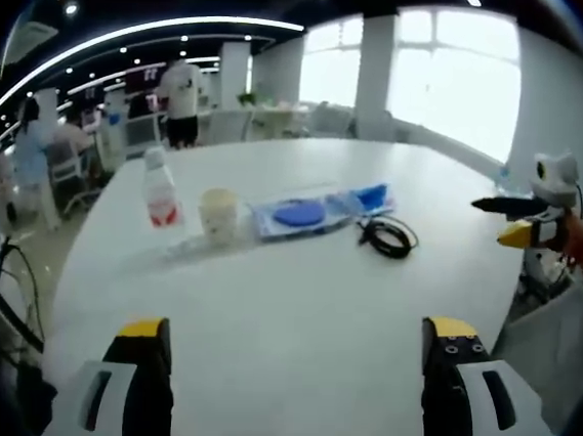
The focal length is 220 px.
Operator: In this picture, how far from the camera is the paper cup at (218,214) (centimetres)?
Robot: The paper cup at (218,214) sits about 31.6 centimetres away.
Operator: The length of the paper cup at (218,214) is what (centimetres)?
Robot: 9.3 centimetres, roughly.
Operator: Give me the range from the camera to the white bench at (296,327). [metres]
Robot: 0.243 metres, roughly.
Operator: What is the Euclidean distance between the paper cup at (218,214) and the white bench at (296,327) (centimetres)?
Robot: Straight line: 19.7 centimetres.
